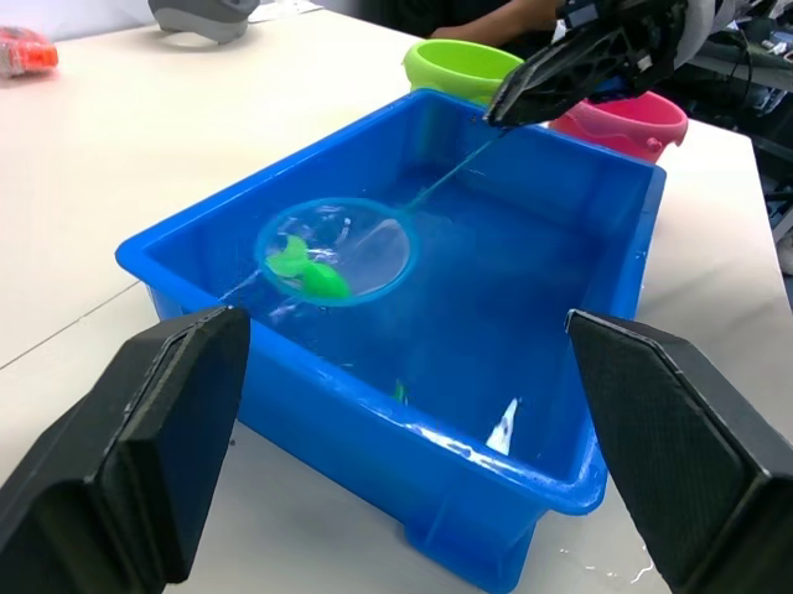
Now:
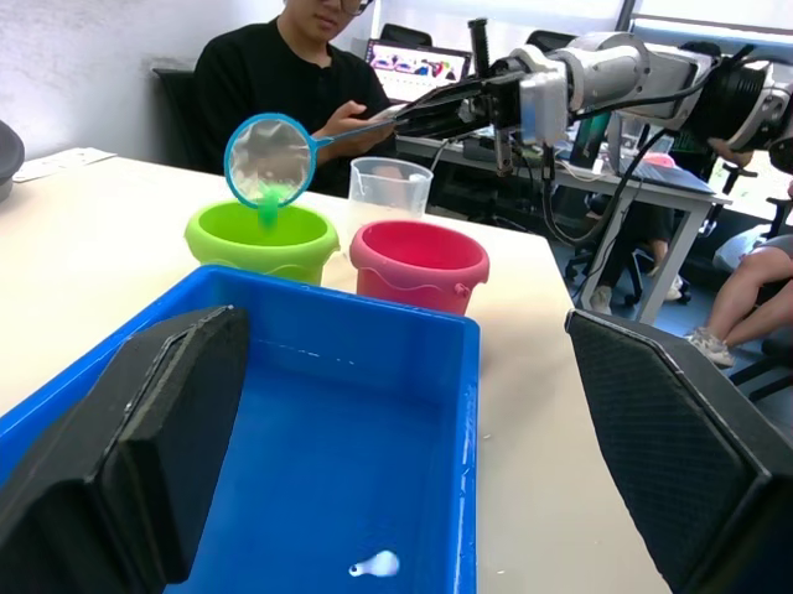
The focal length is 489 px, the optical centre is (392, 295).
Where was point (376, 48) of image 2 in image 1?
out of view
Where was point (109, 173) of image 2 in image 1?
[320, 23]
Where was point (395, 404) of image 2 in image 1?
[564, 240]
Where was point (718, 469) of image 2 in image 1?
on the gripper
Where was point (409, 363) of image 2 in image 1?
[586, 204]
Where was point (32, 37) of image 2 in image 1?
out of view
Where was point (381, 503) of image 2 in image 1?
[542, 303]
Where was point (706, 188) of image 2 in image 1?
out of view
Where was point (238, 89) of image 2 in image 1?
out of view
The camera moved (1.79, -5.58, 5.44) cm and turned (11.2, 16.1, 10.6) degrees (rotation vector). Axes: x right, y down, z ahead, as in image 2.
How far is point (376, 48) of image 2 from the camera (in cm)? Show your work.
Match in image 1: out of view, so can't triangulate
Depth by eye ≈ 141.5 cm
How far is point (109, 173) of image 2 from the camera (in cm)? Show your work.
Match in image 1: (320, 23)
Lens distortion: small
With the camera's turn undone = (320, 23) rotated by (-11.2, -16.1, -10.6) degrees = (140, 148)
Disparity in x = 140 − 109 = 31 px
Pixels from centre = 140 − 392 = -252 px
Depth = (focal length × move right − pixels from centre × move ahead) / disparity = (489 × 1.79 − (-252) × 5.44) / 31 = (875.31 − (-1370.88)) / 31 = 2246.19 / 31 = 72.5 cm
